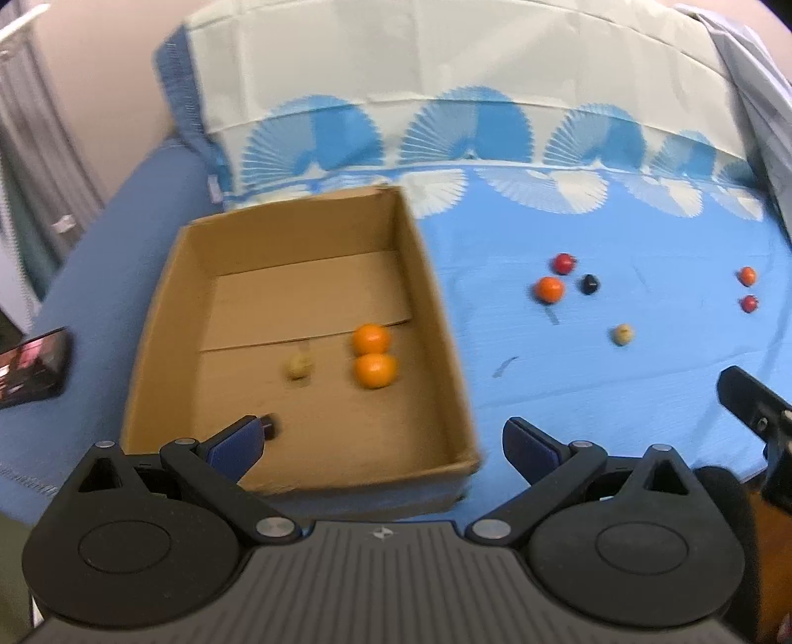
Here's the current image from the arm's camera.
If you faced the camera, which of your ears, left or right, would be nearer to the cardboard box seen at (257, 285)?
right

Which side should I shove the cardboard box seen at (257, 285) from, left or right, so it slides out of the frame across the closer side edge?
right

